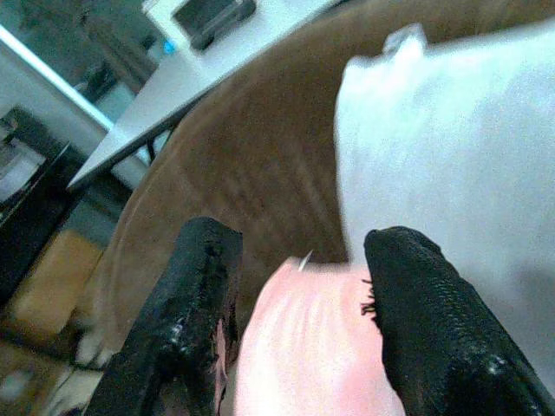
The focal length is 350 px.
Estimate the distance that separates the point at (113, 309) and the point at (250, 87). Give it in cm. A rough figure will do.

approx. 41 cm

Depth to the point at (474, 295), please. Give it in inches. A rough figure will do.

approx. 3 in

